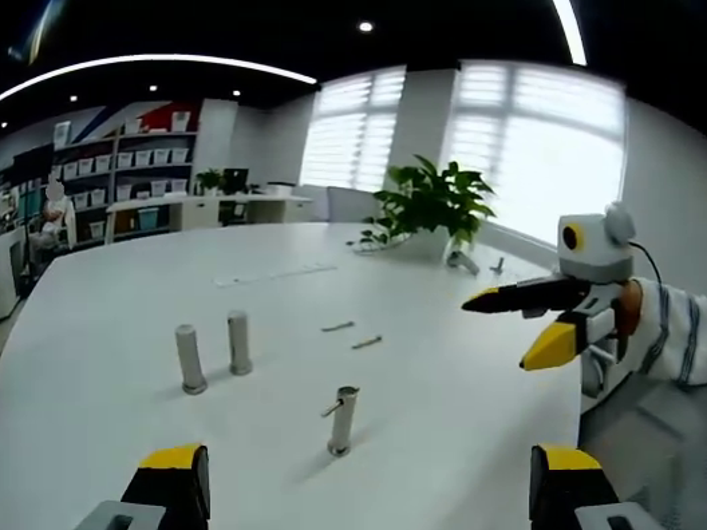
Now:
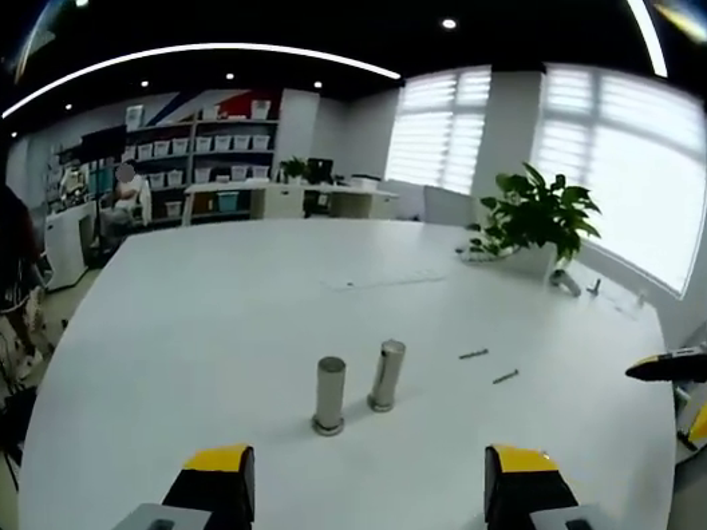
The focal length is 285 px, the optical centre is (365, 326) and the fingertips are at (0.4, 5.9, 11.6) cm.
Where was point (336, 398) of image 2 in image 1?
[193, 360]
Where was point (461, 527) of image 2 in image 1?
[311, 460]
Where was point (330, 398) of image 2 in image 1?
[187, 360]
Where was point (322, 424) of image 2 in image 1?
[188, 385]
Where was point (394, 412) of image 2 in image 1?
[252, 375]
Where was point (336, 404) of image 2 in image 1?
[194, 366]
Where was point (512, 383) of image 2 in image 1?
[373, 348]
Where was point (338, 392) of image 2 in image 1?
[193, 355]
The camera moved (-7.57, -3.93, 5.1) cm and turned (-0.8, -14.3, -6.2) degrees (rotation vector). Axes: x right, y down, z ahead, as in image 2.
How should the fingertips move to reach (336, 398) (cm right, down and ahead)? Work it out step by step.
Match in image 1: (193, 360)
Lens distortion: too large to triangulate
Depth ≈ 20.1 cm
Right of the camera = (x - centre x) * depth / focal length = (336 - 365) * 20.1 / 285 = -2.0 cm
Down from the camera = (y - centre y) * depth / focal length = (398 - 326) * 20.1 / 285 = 5.1 cm
From the fingertips = (right, down, depth) - fingertips = (-2.0, 5.1, 20.1) - (0.4, 5.9, 11.6) = (-2.4, -0.8, 8.5) cm
Between the fingers? no
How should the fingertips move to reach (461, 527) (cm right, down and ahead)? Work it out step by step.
Match in image 1: (311, 460)
Lens distortion: too large to triangulate
Depth ≈ 15.1 cm
Right of the camera ≈ 6.6 cm
Down from the camera ≈ 13.8 cm
From the fingertips = (right, down, depth) - fingertips = (6.6, 13.8, 15.1) - (0.4, 5.9, 11.6) = (6.2, 7.9, 3.5) cm
Between the fingers? no
